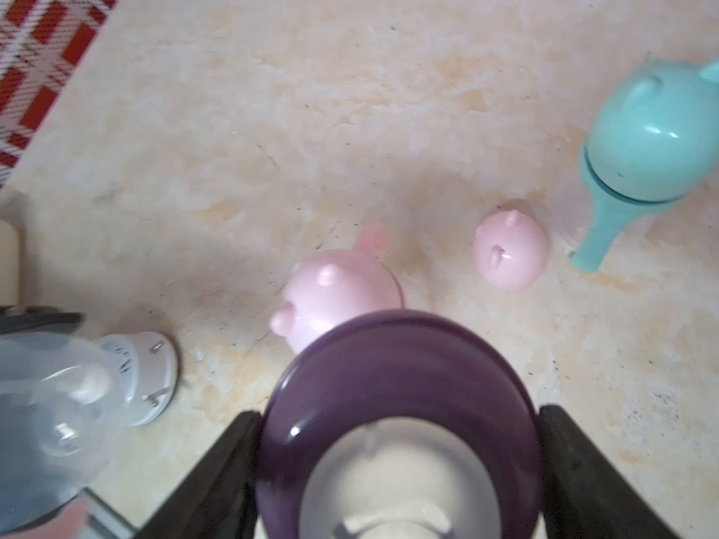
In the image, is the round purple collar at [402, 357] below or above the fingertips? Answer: above
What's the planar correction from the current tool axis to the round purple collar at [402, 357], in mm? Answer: 1 millimetre right; 25 millimetres up
